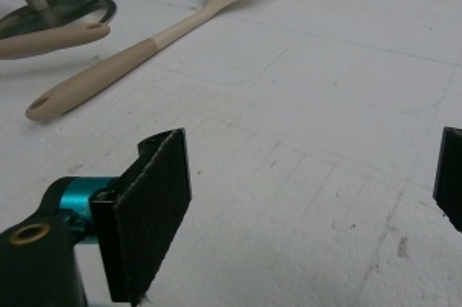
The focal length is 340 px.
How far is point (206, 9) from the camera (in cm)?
34.8
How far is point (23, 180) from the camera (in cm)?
21.1
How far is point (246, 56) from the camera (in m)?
0.292
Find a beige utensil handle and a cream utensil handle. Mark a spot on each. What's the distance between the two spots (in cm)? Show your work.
Beige utensil handle: pixel (42, 42), depth ≈ 27.2 cm
Cream utensil handle: pixel (77, 89), depth ≈ 25.3 cm
Offset in the image plane ≈ 5.8 cm
Depth offset = 27.2 - 25.3 = 1.9 cm
Straight-line distance = sqrt(offset in the image plane^2 + depth offset^2) = sqrt(5.8^2 + 1.9^2) = 6.1 cm
